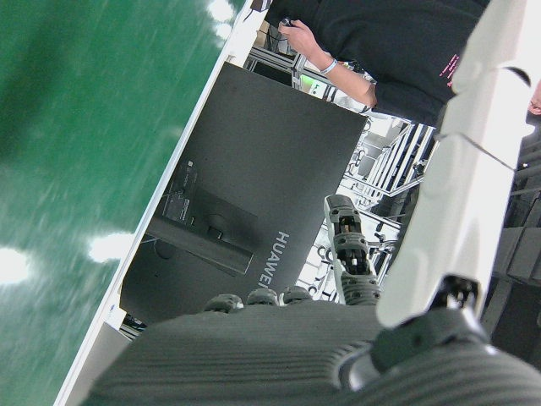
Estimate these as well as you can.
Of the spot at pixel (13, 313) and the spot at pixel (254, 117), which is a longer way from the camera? spot at pixel (254, 117)
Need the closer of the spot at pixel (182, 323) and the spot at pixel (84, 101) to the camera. spot at pixel (182, 323)
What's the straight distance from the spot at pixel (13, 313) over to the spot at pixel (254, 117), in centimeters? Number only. 47.7
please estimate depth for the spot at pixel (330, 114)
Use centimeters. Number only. 57.8
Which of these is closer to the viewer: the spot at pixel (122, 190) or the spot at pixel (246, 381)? spot at pixel (246, 381)
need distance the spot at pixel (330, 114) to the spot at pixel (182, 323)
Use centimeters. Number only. 52.5
